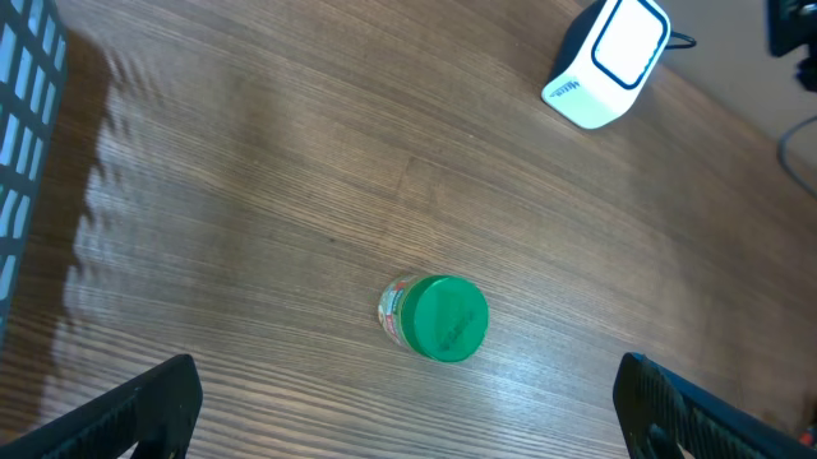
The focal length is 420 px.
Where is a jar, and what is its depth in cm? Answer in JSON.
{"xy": [432, 307], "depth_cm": 30.9}
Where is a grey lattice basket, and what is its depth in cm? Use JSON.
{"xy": [32, 29], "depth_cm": 22.1}
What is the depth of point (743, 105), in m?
0.611
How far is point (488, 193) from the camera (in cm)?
43.8
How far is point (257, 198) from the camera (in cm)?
34.8
